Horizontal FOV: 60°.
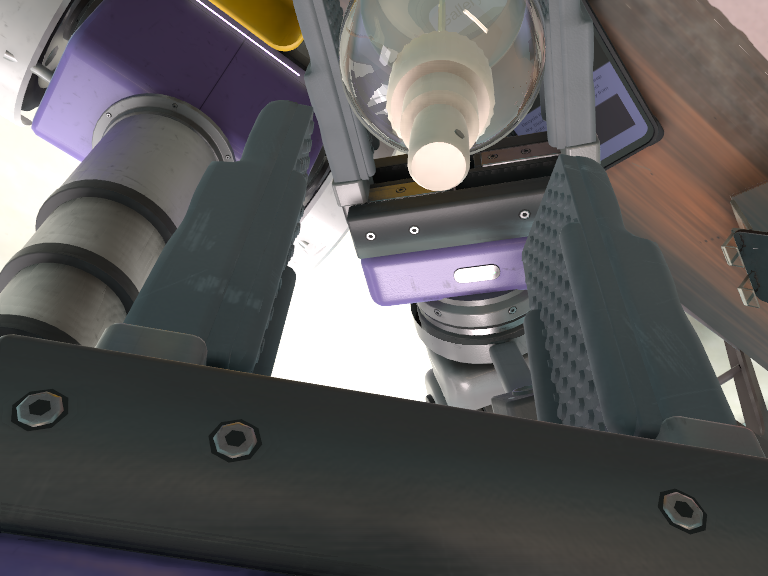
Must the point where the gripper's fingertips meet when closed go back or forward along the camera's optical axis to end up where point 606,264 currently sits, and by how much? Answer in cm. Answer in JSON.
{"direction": "back", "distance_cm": 3.8}

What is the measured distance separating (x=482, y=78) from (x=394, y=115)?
0.026 meters

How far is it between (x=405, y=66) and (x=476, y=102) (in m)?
0.022

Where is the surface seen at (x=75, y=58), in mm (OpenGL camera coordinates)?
(-385, 287, -834)

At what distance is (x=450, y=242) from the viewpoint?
0.268 m

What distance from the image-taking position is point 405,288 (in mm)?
283

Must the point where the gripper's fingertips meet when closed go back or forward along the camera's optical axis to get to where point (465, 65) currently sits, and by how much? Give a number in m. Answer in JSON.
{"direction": "forward", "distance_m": 0.028}

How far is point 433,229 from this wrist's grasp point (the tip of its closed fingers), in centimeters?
11.3

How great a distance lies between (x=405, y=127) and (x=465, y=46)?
0.102 feet

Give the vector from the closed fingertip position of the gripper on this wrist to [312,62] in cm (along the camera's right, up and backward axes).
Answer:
(-3.5, 5.6, -8.5)

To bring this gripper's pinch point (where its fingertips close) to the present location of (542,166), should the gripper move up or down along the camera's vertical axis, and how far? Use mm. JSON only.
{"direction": "up", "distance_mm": 25}

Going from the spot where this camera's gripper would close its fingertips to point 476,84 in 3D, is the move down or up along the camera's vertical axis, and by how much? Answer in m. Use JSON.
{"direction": "up", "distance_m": 0.032}

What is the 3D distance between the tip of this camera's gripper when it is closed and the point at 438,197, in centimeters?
11.2

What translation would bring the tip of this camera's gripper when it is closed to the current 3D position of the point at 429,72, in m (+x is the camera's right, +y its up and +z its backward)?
(0.003, 0.035, -0.030)

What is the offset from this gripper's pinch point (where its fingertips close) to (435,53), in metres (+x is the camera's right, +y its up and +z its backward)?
(0.005, 0.040, -0.028)

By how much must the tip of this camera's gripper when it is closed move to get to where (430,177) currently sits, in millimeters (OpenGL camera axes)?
(2, 4, -13)

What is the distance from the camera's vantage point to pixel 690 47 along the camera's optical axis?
0.398m

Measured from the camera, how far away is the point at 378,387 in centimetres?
172.1

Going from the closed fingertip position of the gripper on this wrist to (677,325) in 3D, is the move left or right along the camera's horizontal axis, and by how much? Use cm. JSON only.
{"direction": "right", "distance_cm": 3.6}

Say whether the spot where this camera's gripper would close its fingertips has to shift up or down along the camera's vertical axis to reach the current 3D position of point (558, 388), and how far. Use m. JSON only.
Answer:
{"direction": "down", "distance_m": 0.041}
